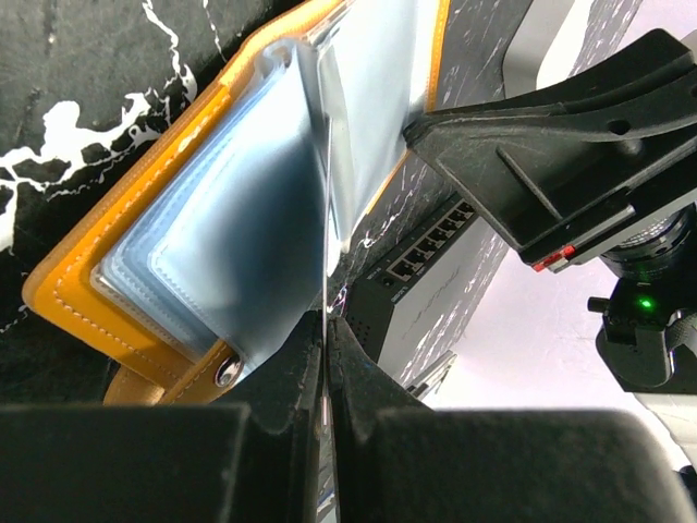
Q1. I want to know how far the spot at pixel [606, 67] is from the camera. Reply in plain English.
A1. From the viewpoint of this photo, the spot at pixel [606, 67] is 0.20m away.

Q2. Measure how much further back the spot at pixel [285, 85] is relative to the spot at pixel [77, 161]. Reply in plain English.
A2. The spot at pixel [285, 85] sits deeper in the scene than the spot at pixel [77, 161], by 0.03m.

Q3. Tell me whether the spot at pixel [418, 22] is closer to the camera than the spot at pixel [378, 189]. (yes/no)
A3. yes

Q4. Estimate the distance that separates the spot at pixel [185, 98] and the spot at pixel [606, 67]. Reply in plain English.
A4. In the real scene, the spot at pixel [185, 98] and the spot at pixel [606, 67] are separated by 0.19m, point to point.

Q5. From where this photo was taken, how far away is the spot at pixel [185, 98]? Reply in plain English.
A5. The spot at pixel [185, 98] is at a depth of 0.10m.

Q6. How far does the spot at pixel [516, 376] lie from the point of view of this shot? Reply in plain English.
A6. Seen from the camera, the spot at pixel [516, 376] lies at a depth of 0.89m.

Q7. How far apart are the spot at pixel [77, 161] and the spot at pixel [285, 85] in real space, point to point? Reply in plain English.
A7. The distance separating the spot at pixel [77, 161] and the spot at pixel [285, 85] is roughly 0.05m.

